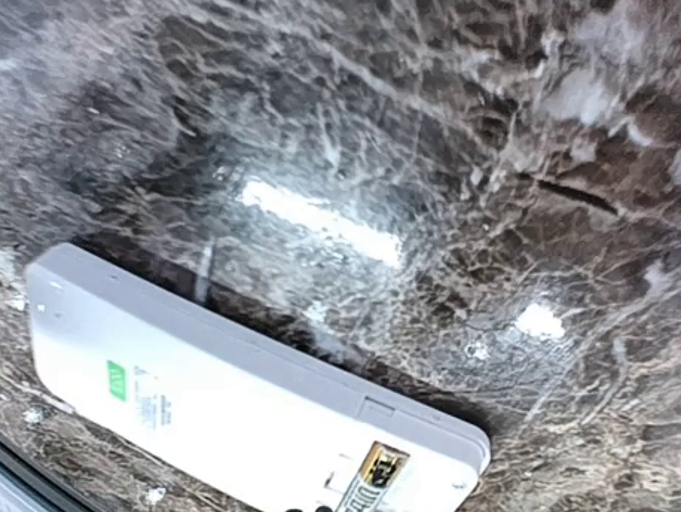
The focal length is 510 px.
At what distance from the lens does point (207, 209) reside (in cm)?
11.9

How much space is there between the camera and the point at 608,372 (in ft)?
0.343

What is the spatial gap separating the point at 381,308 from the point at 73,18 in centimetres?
10.6

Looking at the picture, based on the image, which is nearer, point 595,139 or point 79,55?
point 595,139

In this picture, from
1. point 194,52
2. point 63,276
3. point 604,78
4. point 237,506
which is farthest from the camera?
point 237,506

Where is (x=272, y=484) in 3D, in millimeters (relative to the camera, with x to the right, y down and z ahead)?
(-18, 63, 130)

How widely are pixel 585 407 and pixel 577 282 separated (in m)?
0.034

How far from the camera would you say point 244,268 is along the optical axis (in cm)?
12.3

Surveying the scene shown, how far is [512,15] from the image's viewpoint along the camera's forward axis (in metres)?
0.082

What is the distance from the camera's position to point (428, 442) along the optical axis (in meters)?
0.113

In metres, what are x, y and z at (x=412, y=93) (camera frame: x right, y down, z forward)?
(0.014, -0.031, 0.094)

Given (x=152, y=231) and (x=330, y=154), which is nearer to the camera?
(x=330, y=154)

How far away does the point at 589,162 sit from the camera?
88 millimetres

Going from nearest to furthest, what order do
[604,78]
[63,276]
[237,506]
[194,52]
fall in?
[604,78] → [194,52] → [63,276] → [237,506]

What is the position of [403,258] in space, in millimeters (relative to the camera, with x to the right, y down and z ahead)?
(14, 0, 109)

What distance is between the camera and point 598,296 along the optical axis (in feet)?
0.323

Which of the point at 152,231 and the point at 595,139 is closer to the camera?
the point at 595,139

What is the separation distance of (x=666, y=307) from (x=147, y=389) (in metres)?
0.129

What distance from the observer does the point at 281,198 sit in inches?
4.41

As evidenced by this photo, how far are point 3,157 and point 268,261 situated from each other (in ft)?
0.315

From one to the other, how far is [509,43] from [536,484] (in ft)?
0.364

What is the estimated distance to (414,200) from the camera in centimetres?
10.3

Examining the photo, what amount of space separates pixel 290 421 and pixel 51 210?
9.5 centimetres
